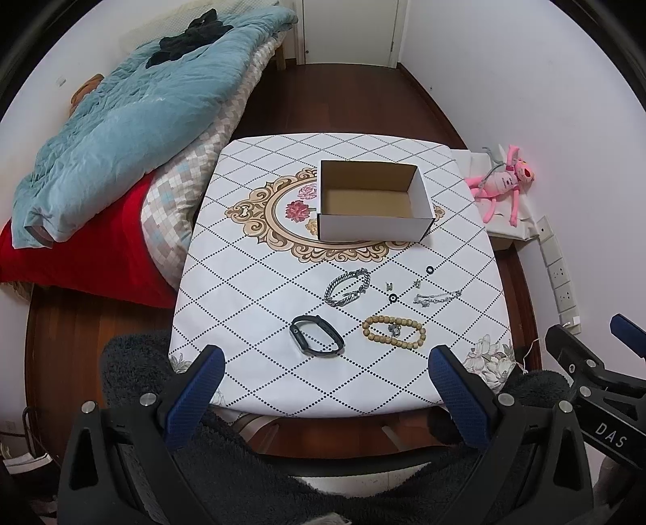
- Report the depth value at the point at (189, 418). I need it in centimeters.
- 6.9 cm
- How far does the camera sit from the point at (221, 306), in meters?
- 0.360 m
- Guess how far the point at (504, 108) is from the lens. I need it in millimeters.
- 677 mm
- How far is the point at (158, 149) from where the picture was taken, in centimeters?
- 38.7 cm
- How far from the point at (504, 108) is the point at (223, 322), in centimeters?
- 126.9 cm
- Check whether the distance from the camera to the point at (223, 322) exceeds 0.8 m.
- no
